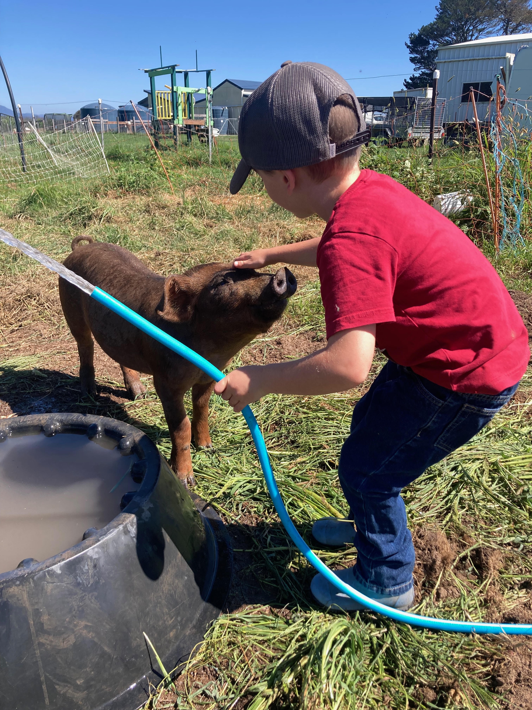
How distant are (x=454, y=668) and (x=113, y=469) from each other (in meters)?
1.63

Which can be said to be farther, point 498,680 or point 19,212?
point 19,212

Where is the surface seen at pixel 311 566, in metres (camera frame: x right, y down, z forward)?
(0.21, 1.00, 2.45)

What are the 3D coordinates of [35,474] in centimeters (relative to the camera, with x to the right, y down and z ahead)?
(-110, 57, 247)

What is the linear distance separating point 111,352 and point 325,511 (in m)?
1.80

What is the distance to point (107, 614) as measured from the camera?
1.79 m

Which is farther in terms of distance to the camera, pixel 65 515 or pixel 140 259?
pixel 140 259

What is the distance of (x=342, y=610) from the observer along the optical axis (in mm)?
2150

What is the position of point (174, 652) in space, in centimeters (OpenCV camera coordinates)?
(-35, 114, 199)

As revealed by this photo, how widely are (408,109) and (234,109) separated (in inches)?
1148

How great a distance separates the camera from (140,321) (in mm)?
1956

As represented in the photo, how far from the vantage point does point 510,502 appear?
9.05ft

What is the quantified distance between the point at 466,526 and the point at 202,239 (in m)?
6.08

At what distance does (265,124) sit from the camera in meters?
1.69

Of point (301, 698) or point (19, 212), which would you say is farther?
point (19, 212)

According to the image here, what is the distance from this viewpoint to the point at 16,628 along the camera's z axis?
5.43ft

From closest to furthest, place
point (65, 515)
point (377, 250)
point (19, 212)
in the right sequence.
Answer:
point (377, 250)
point (65, 515)
point (19, 212)

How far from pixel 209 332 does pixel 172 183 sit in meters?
9.04

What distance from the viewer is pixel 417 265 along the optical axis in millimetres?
1665

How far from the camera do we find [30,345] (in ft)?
16.4

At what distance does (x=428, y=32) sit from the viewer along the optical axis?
203 ft

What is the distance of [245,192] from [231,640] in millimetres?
10163

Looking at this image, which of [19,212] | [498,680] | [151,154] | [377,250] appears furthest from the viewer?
[151,154]
